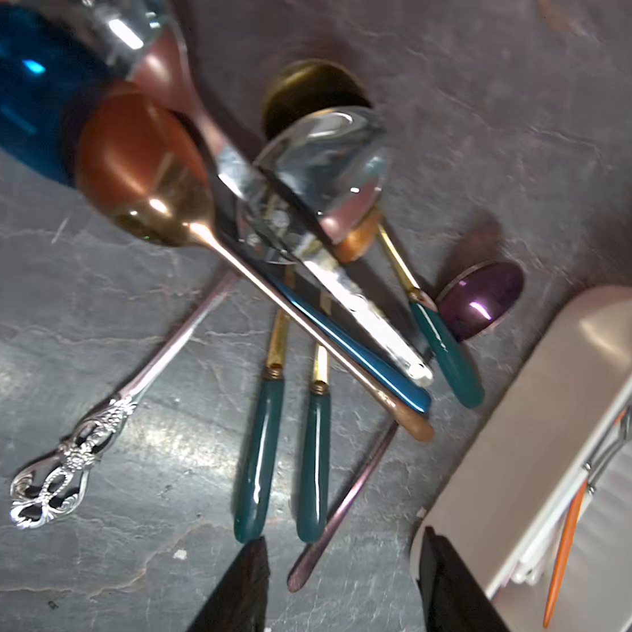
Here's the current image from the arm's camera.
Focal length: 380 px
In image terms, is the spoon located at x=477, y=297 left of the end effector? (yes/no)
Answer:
No
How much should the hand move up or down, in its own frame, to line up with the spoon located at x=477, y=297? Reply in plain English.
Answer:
To bring the jaws onto the spoon located at x=477, y=297 vertically in the wrist view, the gripper should travel 2.0 centimetres up.
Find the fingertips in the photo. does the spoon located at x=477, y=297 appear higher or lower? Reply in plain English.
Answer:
The spoon located at x=477, y=297 is higher in the photo.
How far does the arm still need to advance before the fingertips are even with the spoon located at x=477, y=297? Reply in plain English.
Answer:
Counting only the direction the gripper points, the spoon located at x=477, y=297 is ahead of the jaw tips by 11.4 centimetres.
